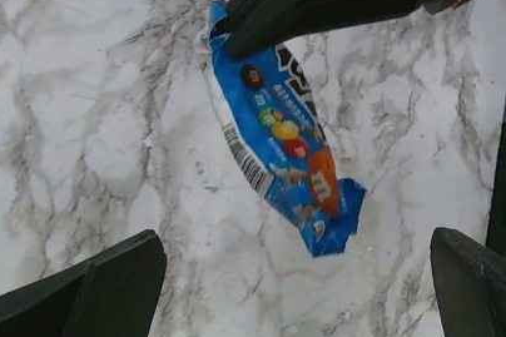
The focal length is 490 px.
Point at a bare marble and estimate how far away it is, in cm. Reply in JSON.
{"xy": [69, 137], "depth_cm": 39.6}
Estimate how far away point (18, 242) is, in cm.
36.5
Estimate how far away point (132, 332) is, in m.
0.12
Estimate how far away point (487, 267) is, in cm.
10.7
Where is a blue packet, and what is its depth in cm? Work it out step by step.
Location: (263, 105)
Edges: (210, 5), (341, 252)
Size in pixels = sqrt((341 - 210)^2 + (252 - 5)^2) = 280 px
Actual size ≈ 10.9 cm
Distance from the camera = focal length * actual size / size in pixels = 490 * 10.9 / 280 = 19.1 cm
